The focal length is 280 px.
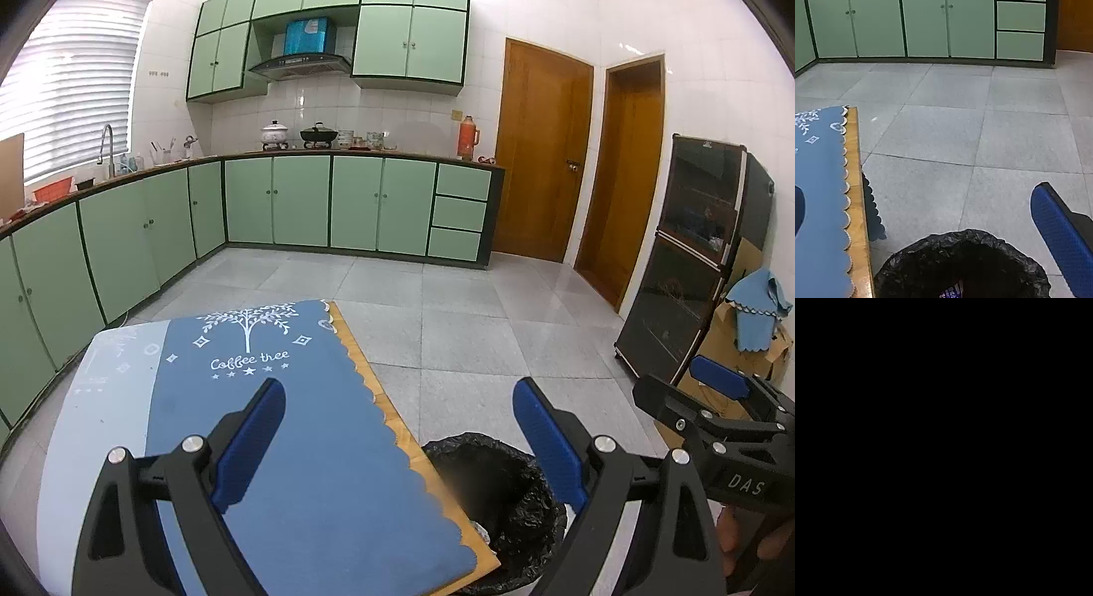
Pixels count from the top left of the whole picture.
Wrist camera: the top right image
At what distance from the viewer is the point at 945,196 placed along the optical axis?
3.586ft

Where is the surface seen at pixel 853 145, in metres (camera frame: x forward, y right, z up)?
(0.539, -0.178, 0.004)

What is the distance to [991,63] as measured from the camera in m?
2.130

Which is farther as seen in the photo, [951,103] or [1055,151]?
[951,103]

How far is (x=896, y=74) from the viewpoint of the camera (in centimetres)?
211.0

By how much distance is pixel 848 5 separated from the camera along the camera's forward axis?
6.720 ft

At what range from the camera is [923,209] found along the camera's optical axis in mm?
1044

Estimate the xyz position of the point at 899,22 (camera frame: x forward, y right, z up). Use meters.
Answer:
(2.060, -0.345, 1.000)

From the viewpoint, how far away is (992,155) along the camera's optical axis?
1277 millimetres

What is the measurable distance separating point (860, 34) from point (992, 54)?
113.6cm

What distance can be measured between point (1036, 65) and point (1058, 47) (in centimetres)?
61.0

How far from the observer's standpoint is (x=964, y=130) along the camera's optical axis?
1.447 m

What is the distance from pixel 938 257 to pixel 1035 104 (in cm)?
127.8

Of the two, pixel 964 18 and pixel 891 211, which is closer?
pixel 891 211

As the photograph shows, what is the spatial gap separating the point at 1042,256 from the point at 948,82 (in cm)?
139.2

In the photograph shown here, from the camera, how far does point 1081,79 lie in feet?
6.129

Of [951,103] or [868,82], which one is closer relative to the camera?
[951,103]

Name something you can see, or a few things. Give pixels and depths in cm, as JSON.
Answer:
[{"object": "wooden table", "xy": [867, 275], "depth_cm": 31.9}]
